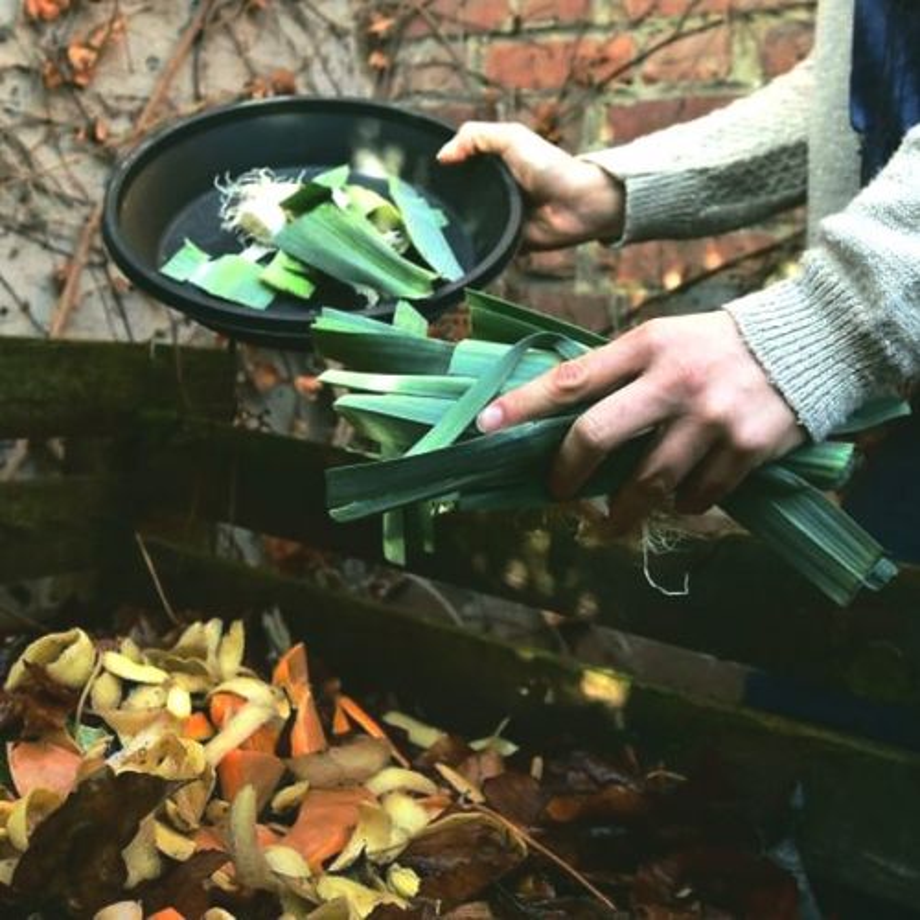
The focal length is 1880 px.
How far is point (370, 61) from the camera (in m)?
1.840
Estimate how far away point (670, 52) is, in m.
1.637
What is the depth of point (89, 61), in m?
1.677
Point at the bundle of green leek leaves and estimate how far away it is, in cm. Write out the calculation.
Location: (517, 457)
Edge pixels: (324, 379), (893, 567)
Size in pixels = √((893 - 324)² + (567 - 379)²) = 599 px
True size ≈ 34.2 cm
Distance from the camera = focal length × true size / size in pixels = 1880 × 34.2 / 599 = 107.3 cm
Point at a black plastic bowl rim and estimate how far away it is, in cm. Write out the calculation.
Location: (267, 321)
Edge pixels: (102, 225), (521, 221)
Size in pixels = √((521 - 102)² + (225 - 221)²) = 419 px
True size ≈ 26.8 cm
Distance from the camera = focal length × true size / size in pixels = 1880 × 26.8 / 419 = 120.2 cm
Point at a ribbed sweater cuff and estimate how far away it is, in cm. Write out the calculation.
Location: (812, 348)
Edge pixels: (771, 286), (854, 411)
Size in pixels = √((854 - 771)² + (411 - 286)²) = 150 px
True size ≈ 8.2 cm
Distance from the camera = focal length × true size / size in pixels = 1880 × 8.2 / 150 = 102.8 cm
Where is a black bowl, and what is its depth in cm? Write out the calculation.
Location: (295, 148)
Edge pixels: (107, 210), (519, 192)
Size in pixels = √((519 - 107)² + (210 - 192)²) = 412 px
True size ≈ 29.2 cm
Distance from the camera = focal length × true size / size in pixels = 1880 × 29.2 / 412 = 133.2 cm
